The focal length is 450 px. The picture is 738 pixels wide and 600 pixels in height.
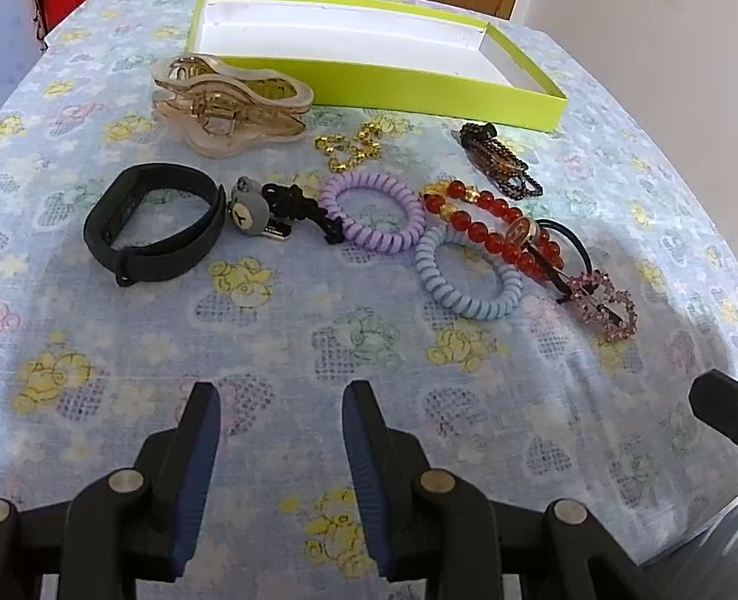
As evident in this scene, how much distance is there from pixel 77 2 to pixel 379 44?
64.9 centimetres

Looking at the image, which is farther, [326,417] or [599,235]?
[599,235]

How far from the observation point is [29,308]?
14.4 centimetres

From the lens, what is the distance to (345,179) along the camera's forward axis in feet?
0.736

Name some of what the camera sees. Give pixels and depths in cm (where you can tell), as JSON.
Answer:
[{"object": "black wristband", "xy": [153, 231]}, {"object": "desk", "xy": [153, 361], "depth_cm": 14.9}, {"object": "small black bear charm", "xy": [267, 215], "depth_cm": 18.6}]

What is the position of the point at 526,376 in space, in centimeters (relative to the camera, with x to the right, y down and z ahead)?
(6.9, 3.3, 18.7)

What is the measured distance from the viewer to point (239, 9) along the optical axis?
0.326 m

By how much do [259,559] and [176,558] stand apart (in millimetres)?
68

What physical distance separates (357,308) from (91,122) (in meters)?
0.195

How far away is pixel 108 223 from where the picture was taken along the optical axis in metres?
0.164

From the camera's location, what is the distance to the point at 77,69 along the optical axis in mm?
252

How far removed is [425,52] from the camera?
367 mm

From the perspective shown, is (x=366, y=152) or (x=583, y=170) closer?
(x=366, y=152)

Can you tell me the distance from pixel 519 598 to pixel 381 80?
0.285 meters

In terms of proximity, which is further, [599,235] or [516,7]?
[516,7]

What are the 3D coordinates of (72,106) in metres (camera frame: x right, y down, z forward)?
(-0.184, -0.125, 0.224)

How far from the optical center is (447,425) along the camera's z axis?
0.165 m

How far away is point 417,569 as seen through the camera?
0.227 feet
